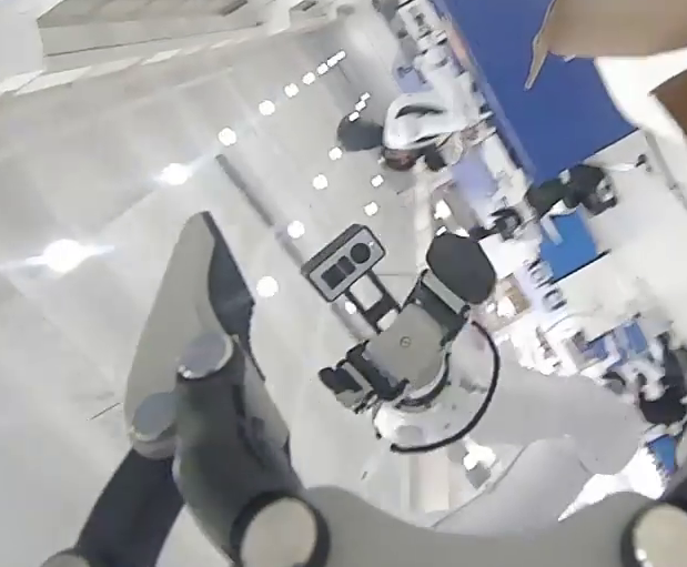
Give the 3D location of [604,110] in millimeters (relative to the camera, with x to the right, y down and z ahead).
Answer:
(667, -434, 1212)

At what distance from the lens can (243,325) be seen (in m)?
0.113

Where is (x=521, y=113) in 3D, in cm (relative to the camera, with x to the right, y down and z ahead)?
(46.2, -43.5, 127.6)

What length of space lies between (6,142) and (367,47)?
169.38 inches

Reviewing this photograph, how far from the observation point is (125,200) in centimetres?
518.2

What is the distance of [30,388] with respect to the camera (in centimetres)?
396.4

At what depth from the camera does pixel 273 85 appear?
23.108 feet

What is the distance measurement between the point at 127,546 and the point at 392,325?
1.119 feet

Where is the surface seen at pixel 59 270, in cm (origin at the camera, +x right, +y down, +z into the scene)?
(-208.3, -11.9, 443.8)

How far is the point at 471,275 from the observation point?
0.385 m

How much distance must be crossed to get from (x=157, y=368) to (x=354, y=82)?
7.629 metres

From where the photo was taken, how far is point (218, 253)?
0.118 m

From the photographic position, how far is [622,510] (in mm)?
60

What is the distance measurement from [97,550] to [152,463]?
0.044 ft

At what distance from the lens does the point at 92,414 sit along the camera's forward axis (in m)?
4.182

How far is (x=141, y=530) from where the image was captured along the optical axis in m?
0.088

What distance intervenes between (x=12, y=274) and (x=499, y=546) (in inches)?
185.43
